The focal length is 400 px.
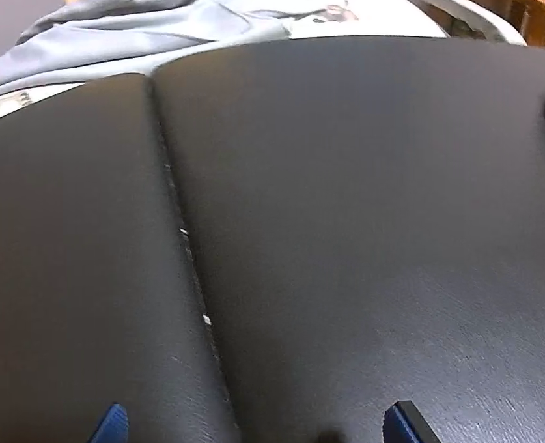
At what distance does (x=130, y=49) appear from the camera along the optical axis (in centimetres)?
62.8

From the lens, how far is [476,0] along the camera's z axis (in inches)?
43.13

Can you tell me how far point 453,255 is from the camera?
0.214 m

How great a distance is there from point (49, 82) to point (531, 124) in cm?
70.7

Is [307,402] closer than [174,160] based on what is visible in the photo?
Yes

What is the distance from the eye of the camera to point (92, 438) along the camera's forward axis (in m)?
0.083

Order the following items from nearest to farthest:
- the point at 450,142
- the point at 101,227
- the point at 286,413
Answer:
the point at 286,413 < the point at 101,227 < the point at 450,142

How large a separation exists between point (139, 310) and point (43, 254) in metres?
0.087

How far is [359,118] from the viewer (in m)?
0.313

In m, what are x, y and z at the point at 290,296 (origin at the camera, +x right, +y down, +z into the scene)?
(0.009, 0.037, 0.198)

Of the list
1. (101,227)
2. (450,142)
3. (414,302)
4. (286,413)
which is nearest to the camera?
(286,413)

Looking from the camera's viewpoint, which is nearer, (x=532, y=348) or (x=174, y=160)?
(x=532, y=348)

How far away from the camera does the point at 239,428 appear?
0.498ft

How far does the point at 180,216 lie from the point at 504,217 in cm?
21.1

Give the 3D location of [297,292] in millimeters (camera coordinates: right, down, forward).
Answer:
(13, 35, 199)

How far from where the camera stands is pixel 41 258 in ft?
0.724

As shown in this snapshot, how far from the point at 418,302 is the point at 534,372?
2.89 inches

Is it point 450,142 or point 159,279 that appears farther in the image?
point 450,142

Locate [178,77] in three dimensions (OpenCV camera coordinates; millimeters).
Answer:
(-91, -147, 381)

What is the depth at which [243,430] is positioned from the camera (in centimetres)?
15.1

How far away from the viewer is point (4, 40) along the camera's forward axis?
0.704 m

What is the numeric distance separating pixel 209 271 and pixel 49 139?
0.229 meters

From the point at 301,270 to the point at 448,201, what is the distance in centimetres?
11.2
